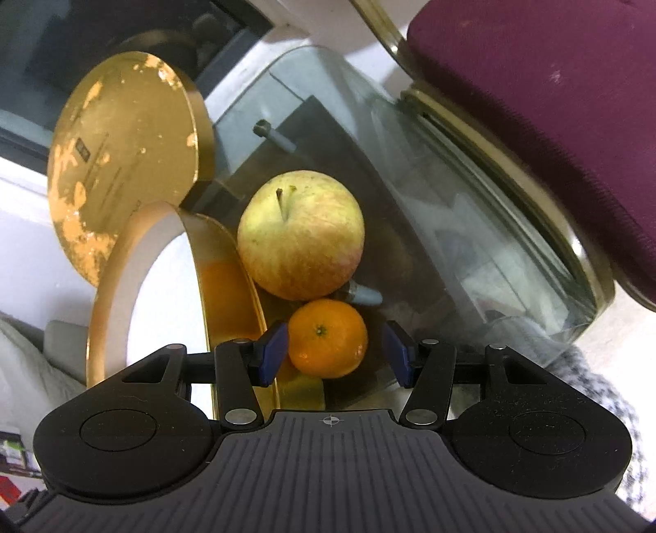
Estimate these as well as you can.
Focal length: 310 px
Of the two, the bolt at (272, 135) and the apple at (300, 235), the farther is the bolt.
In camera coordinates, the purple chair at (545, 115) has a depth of 14.4 centimeters.
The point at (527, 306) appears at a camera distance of 17.1 centimeters.
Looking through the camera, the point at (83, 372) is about 53.0 centimeters away.
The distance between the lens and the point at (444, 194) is 22.7 centimeters.
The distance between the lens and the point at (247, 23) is 37.9 centimeters.
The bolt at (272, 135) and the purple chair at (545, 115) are 29.3 centimeters apart.
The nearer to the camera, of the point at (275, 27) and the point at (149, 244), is the point at (149, 244).
